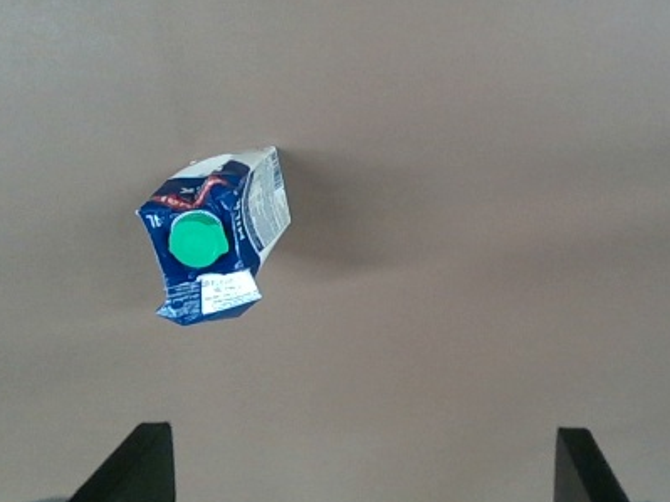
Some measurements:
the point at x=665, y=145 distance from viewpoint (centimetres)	55.1
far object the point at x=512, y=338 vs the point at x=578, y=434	point at x=512, y=338
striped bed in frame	N
